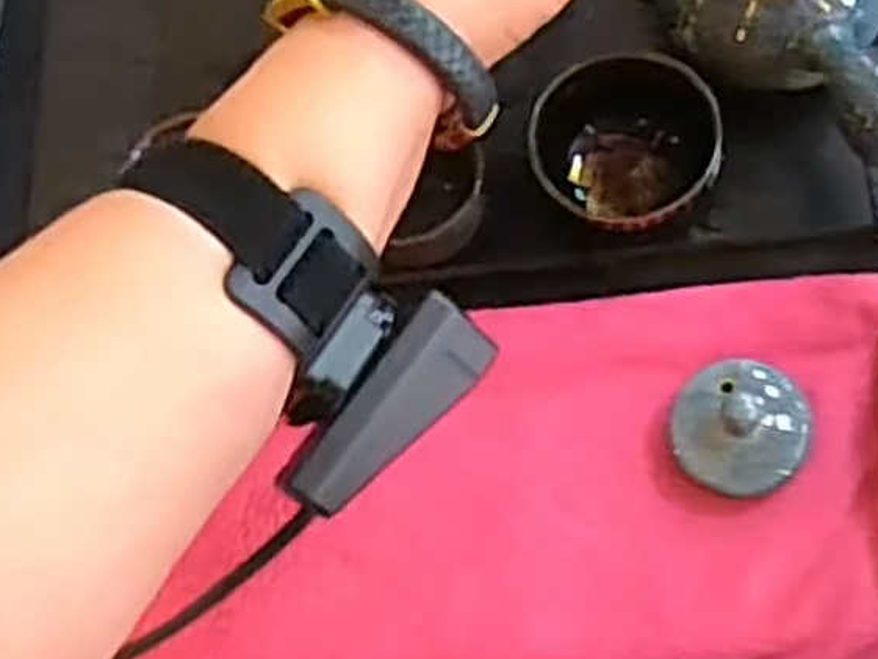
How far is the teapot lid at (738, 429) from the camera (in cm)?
42.9
